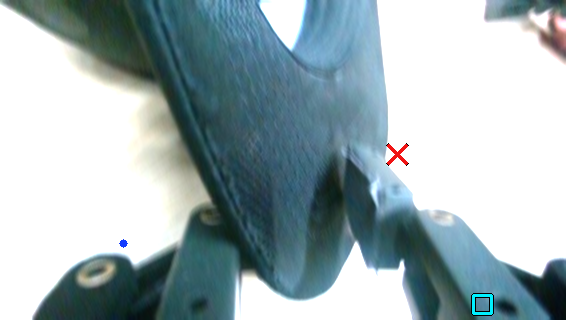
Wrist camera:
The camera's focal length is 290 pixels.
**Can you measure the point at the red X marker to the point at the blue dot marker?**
about 15.5cm

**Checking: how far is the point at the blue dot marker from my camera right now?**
about 11.2cm

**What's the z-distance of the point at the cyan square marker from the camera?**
about 4.7cm

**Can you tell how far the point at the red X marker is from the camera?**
about 18.2cm

